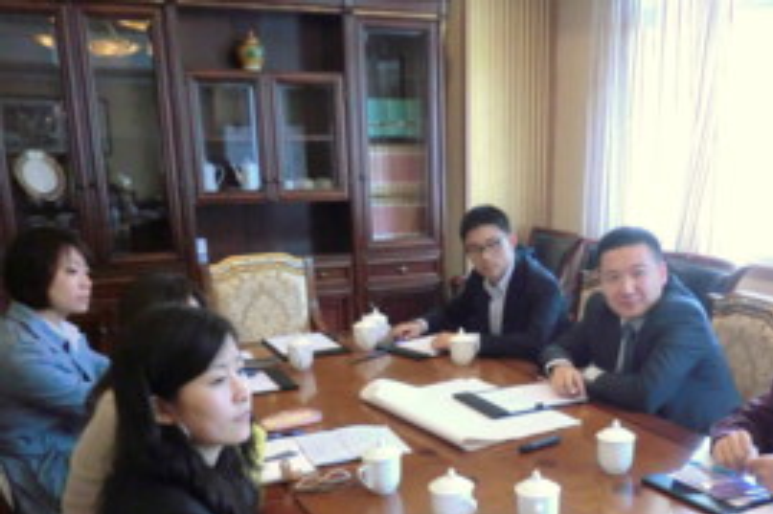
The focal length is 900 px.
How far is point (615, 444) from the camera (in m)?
1.891
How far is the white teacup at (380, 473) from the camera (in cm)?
182.3
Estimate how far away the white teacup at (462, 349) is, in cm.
297.2
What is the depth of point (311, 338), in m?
3.249
